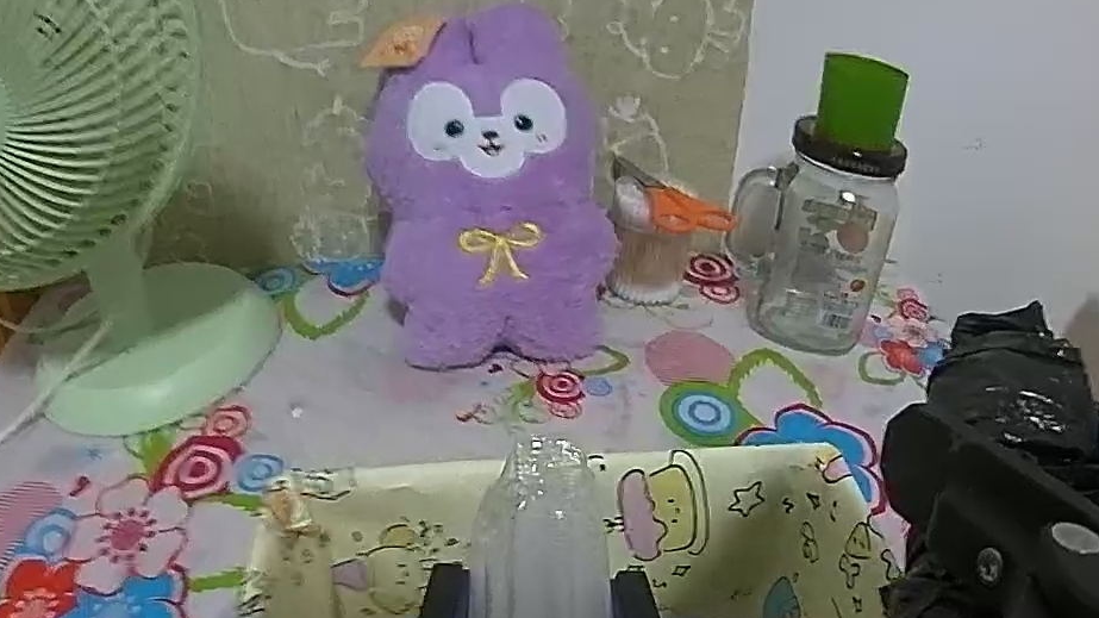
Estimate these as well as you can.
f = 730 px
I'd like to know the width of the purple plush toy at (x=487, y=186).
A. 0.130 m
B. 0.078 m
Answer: A.
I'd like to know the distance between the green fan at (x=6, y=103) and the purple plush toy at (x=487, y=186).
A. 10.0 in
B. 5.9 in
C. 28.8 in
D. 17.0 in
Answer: A.
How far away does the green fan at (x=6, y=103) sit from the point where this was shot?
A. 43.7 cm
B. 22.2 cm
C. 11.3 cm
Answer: B.
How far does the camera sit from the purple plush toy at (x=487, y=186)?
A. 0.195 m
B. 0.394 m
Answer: B.
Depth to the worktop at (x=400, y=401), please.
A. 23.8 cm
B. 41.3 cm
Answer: B.
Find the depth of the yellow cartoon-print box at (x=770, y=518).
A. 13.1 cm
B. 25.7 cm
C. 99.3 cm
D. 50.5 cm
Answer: B.
